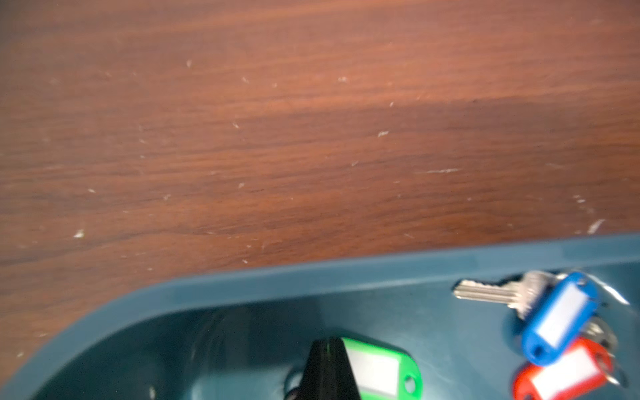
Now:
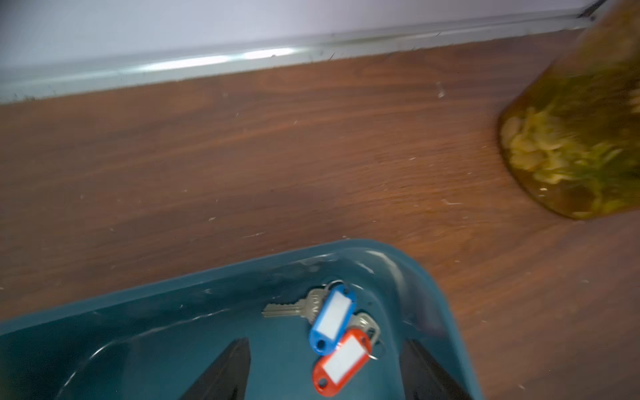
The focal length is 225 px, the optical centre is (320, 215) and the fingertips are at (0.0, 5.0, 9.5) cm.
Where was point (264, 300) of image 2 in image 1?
[458, 276]
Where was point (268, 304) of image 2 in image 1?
[464, 280]
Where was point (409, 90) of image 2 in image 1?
out of view
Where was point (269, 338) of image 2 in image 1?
[459, 326]
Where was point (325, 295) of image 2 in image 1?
[550, 284]
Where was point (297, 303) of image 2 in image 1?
[506, 286]
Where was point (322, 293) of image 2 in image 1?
[544, 279]
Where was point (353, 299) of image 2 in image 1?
[592, 296]
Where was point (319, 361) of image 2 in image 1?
[527, 371]
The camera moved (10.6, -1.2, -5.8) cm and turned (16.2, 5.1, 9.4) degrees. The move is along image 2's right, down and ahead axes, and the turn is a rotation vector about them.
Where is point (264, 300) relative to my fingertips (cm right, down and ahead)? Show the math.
Same point in image 1: (458, 276)
Lens distortion: small
Without the rotation = (458, 276) rotated by (-16.2, -5.1, -9.4) degrees = (459, 322)
Shift in x = 459 − 264 = 195 px
Pixels from centre = 459 − 320 = 139 px
Depth = (focal length × move right − pixels from centre × move ahead) / shift = (225 × 10.6 − 139 × (-5.8)) / 195 = (2385 − (-806.2)) / 195 = 3191.2 / 195 = 16.4 cm
Right of the camera ≈ -4.1 cm
Down from the camera ≈ 5.8 cm
From the fingertips = (right, down, depth) − fingertips = (-4.1, 5.8, 16.4) − (0.0, 5.0, 9.5) = (-4.1, 0.8, 6.9) cm
Between the fingers? no
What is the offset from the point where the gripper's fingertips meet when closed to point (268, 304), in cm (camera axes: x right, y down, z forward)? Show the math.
Same point in image 1: (464, 280)
Lens distortion: small
Without the rotation = (464, 280) rotated by (-16.2, -5.1, -9.4) degrees = (466, 325)
Shift in x = 466 − 268 = 198 px
Pixels from centre = 466 − 320 = 146 px
Depth = (focal length × move right − pixels from centre × move ahead) / shift = (225 × 10.6 − 146 × (-5.8)) / 198 = (2385 − (-846.8)) / 198 = 3231.8 / 198 = 16.3 cm
Right of the camera ≈ -3.8 cm
Down from the camera ≈ 6.0 cm
From the fingertips = (right, down, depth) − fingertips = (-3.8, 6.0, 16.3) − (0.0, 5.0, 9.5) = (-3.8, 1.0, 6.8) cm
Between the fingers? no
